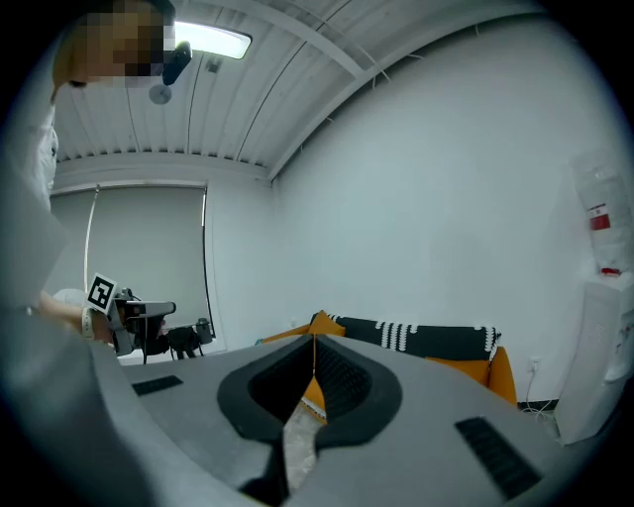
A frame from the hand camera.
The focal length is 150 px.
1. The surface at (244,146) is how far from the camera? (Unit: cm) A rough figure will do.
158 cm
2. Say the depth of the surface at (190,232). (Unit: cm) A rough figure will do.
149 cm
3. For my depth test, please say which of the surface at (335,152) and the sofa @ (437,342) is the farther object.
The surface at (335,152)
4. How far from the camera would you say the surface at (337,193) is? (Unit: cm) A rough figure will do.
134 cm
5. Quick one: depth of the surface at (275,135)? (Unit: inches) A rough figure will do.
61 in
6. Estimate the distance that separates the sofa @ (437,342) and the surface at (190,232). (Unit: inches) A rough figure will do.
99 in
